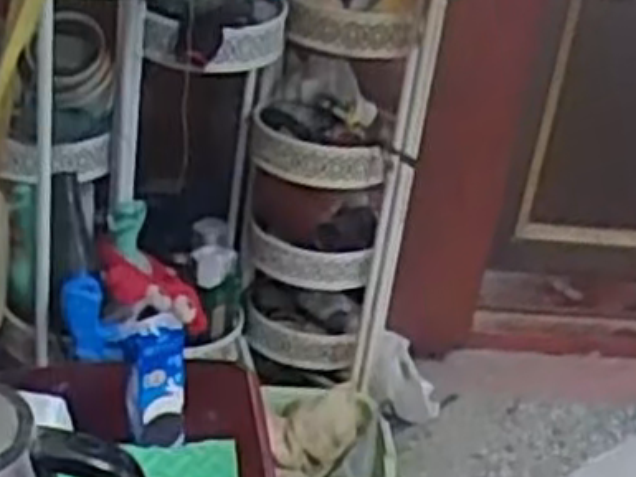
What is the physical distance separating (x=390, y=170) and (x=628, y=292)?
93.5 cm

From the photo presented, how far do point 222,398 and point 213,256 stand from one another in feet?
1.52

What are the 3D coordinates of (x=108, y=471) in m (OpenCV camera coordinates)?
(-0.150, 0.167, 0.821)

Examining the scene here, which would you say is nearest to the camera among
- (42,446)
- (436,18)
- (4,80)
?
(42,446)

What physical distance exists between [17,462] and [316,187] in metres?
1.08

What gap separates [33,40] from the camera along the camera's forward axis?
1.50 meters

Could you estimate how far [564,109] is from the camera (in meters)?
2.44

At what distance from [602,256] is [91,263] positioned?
144.8 centimetres

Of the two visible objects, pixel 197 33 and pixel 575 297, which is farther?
pixel 575 297

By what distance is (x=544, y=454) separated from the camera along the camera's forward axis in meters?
2.20

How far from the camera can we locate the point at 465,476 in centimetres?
209.0

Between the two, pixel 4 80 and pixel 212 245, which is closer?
pixel 4 80

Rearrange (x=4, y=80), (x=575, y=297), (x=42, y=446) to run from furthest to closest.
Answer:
(x=575, y=297), (x=4, y=80), (x=42, y=446)

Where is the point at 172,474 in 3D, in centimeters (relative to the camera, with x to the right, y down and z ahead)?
(-13.7, 22.2, 108.2)

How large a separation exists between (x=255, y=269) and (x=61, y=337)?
49.5 centimetres

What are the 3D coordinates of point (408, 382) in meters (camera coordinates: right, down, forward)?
(0.166, 0.263, 2.128)

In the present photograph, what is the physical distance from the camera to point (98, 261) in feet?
5.29

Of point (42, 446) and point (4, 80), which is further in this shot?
point (4, 80)

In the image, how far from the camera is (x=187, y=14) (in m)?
1.57

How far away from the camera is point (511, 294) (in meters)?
2.69

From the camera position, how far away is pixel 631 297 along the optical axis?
8.365ft

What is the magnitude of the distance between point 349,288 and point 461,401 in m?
0.40

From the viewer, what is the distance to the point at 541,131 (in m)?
2.43
